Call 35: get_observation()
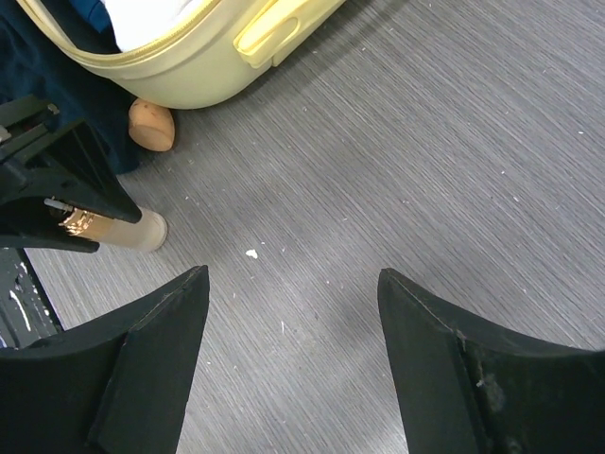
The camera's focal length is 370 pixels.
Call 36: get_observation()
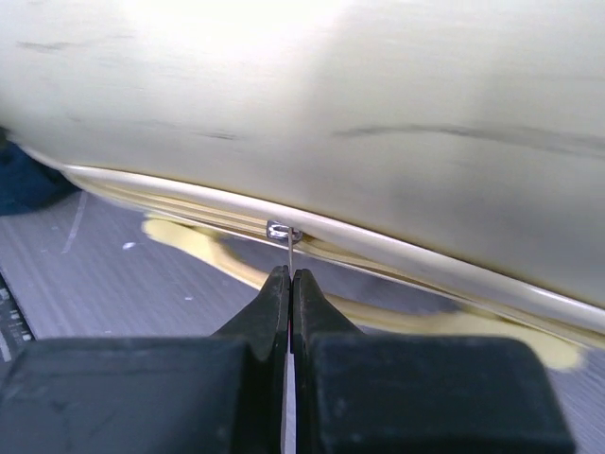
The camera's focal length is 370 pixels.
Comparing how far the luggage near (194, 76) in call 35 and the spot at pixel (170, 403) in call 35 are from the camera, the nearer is the spot at pixel (170, 403) in call 35.
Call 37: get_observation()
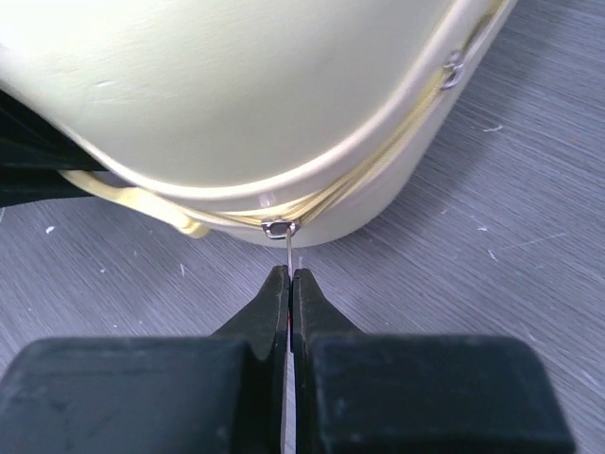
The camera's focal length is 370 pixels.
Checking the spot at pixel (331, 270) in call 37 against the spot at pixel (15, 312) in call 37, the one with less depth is the spot at pixel (331, 270) in call 37.
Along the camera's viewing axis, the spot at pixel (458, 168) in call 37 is 10 inches out.
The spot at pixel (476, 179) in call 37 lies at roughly 10 inches from the camera.
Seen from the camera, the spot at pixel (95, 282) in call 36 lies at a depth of 13 inches.
